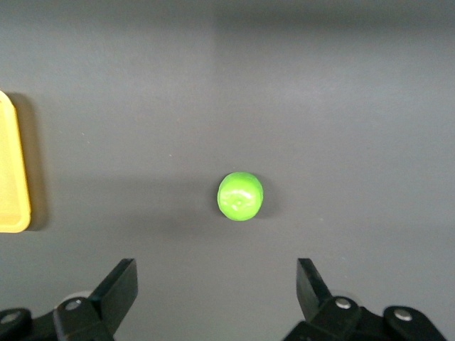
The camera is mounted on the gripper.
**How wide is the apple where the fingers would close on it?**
74 mm

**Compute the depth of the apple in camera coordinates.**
426 mm

